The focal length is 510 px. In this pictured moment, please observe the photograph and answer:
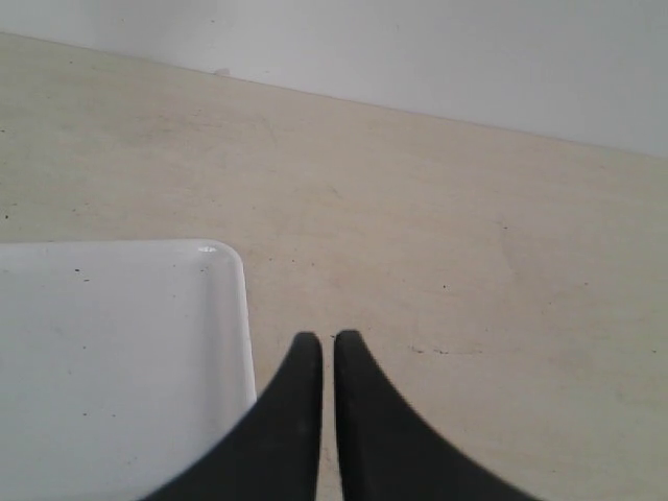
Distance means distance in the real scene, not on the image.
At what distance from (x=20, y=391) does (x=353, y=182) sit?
327mm

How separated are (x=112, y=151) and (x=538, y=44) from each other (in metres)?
0.480

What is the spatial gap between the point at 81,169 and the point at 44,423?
0.834ft

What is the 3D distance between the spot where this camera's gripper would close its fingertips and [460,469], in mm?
56

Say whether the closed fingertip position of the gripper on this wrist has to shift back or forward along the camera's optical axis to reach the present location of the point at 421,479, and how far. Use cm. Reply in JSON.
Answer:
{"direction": "back", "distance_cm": 5.7}

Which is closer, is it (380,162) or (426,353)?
(426,353)

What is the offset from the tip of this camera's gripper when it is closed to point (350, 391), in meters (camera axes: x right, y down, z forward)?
(0.002, -0.006, -0.031)

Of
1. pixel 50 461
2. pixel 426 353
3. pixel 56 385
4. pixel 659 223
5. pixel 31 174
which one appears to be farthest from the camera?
pixel 659 223

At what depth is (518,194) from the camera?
0.537 metres

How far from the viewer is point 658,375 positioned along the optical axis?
361mm

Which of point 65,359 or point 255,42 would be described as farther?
point 255,42

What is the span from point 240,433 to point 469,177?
50.7cm

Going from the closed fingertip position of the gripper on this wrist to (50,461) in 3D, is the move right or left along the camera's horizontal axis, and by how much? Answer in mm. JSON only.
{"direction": "left", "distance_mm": 140}

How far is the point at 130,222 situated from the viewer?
1.343 ft

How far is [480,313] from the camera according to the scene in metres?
0.384

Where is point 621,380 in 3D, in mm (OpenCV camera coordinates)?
(196, 102, 352)

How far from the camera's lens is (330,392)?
0.290 feet

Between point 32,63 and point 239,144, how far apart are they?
0.979 ft

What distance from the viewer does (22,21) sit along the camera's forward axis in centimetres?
67.5

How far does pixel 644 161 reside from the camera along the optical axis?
65.0 centimetres

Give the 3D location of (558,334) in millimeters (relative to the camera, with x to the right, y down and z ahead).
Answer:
(165, 77, 378)

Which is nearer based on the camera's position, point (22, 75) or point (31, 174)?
point (31, 174)

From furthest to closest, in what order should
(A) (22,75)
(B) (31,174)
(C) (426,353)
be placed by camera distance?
1. (A) (22,75)
2. (B) (31,174)
3. (C) (426,353)

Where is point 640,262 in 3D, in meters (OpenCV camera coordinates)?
(0.278, 0.030, 0.468)

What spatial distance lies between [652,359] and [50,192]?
48.0 cm

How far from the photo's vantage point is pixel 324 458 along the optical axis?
0.069 meters

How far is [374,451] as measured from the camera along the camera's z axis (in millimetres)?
71
